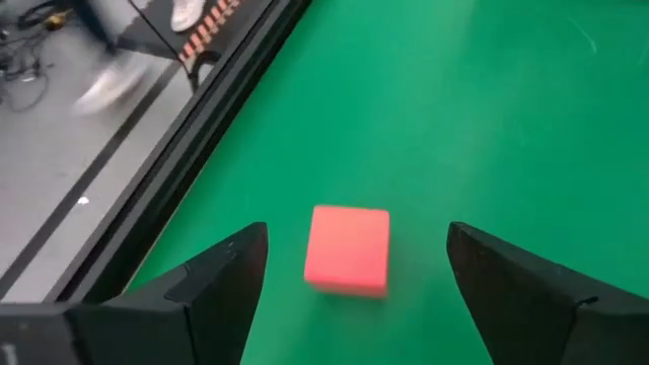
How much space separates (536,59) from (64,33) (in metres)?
2.432

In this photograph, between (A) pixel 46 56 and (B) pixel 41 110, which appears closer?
(B) pixel 41 110

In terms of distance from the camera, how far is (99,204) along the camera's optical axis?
1.246m

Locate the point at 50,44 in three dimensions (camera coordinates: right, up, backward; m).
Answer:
(-1.541, 0.788, -1.809)

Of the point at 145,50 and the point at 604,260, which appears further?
the point at 145,50

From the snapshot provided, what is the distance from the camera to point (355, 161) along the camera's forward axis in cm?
16.7

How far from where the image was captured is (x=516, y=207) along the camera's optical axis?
0.472 ft

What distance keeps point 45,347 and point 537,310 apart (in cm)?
8.2

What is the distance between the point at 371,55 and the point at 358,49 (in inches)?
0.40

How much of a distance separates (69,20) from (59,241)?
1446 mm

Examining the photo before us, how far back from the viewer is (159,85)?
1.494 meters

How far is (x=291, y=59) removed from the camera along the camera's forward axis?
8.16 inches

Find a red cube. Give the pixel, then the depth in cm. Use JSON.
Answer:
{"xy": [348, 248], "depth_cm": 11.4}

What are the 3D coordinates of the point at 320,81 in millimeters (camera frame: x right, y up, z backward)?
(-4, 62, -195)

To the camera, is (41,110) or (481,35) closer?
(481,35)

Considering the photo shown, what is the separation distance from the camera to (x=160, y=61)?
62.01 inches

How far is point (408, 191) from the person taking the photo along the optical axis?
15.6cm

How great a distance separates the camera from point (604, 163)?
0.145 metres
